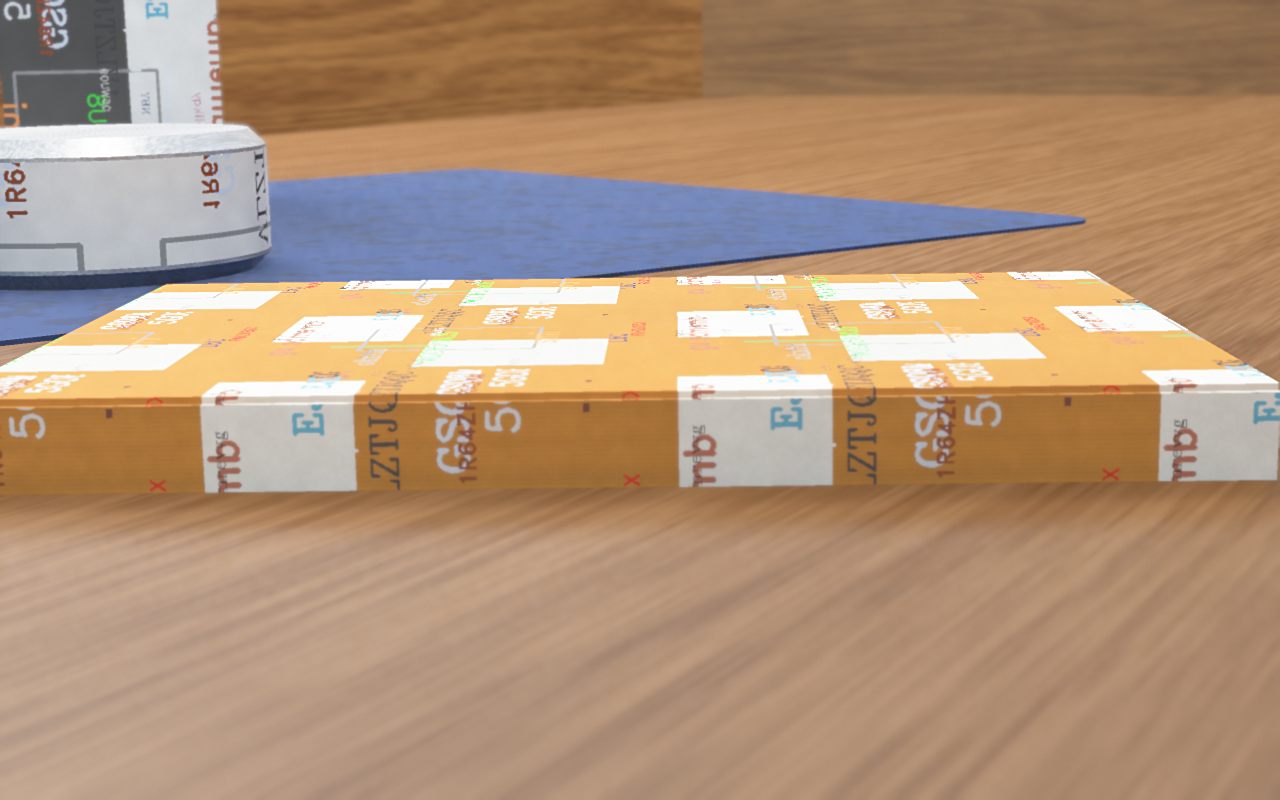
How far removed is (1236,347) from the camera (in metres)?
0.36

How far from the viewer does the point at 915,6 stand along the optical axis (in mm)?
3773

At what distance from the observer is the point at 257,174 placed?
0.48 m

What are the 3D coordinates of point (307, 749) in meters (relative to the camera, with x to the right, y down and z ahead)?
(-0.028, 0.029, 0.163)

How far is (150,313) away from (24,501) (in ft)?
0.28

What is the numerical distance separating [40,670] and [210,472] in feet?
0.24

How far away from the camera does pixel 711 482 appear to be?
254 millimetres

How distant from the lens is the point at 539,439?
0.25 meters

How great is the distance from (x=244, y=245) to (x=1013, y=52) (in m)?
3.42

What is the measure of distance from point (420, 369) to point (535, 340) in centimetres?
2.9

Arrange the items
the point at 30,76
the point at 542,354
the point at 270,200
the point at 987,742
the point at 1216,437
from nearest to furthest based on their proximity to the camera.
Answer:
the point at 987,742
the point at 1216,437
the point at 542,354
the point at 30,76
the point at 270,200

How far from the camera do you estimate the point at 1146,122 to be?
1166 millimetres

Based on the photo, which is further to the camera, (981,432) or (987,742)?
(981,432)

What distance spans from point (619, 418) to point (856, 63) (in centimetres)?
365.4

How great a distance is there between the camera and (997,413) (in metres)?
0.25

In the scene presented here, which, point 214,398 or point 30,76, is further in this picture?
point 30,76

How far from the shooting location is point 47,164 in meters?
0.45

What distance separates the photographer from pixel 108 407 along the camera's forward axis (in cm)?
25.4

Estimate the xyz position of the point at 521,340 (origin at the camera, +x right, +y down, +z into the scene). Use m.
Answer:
(-0.018, -0.009, 0.296)

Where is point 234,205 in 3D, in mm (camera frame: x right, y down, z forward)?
(-98, -47, 473)

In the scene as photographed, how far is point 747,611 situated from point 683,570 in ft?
0.06

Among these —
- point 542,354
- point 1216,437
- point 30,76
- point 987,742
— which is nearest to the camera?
point 987,742
